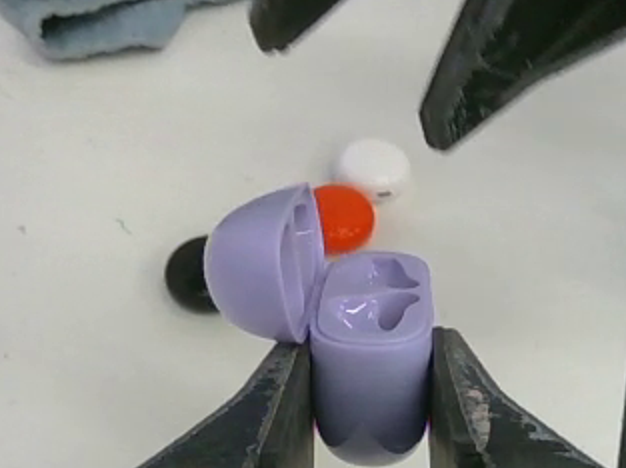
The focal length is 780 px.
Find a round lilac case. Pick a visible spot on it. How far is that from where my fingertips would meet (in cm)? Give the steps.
Where the fingertips would meet: at (371, 345), depth ≈ 14.9 cm
Round lilac case: at (361, 307), depth ≈ 12.9 cm
Forward = object depth − fingertip depth = 12.9 − 14.9 = -2.0 cm
Right of the fingertips ≈ -0.1 cm
Down from the fingertips ≈ -0.9 cm
Distance = √(forward² + right² + down²) = √((-2.0)² + (-0.1)² + (-0.9)²) = 2.2 cm
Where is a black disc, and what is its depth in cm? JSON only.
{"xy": [183, 275], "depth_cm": 42.9}
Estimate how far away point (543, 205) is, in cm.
51.2
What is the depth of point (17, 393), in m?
0.390
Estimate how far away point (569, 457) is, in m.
0.087
